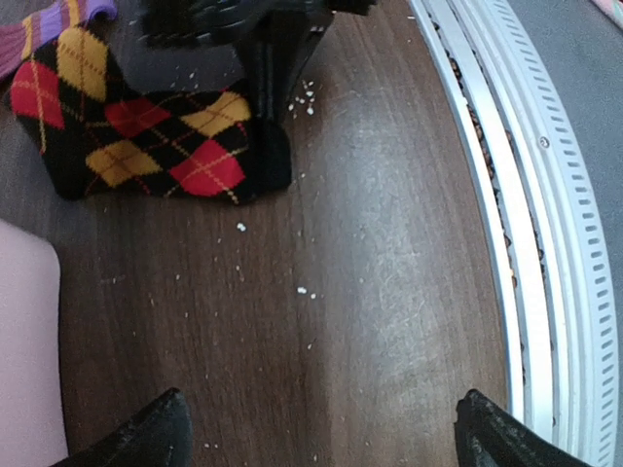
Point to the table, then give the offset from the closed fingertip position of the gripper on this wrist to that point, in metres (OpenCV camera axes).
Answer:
(389, 292), offset (0.040, -0.024, 0.095)

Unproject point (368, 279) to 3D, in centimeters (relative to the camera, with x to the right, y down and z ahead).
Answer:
(2.8, 2.1, 18.8)

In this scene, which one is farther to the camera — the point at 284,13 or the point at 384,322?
the point at 384,322

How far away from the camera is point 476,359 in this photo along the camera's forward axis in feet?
0.607

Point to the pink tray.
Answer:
[23, 341]

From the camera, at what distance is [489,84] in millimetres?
227

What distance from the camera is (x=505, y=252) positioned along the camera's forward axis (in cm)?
20.0

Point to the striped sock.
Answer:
[49, 23]

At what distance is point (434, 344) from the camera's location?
0.185 m

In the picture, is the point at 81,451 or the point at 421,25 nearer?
the point at 81,451

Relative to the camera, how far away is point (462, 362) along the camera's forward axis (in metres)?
0.184

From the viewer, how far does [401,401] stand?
0.176 meters

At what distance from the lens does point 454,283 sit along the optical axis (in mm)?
193

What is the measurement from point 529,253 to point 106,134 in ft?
0.990

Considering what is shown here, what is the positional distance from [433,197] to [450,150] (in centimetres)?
4.0

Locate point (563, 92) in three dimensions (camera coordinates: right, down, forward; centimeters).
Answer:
(23.5, -14.6, 23.5)

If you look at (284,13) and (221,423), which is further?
(221,423)

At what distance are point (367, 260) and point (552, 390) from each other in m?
0.176

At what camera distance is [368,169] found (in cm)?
20.1

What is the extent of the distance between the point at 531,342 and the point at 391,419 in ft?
0.369
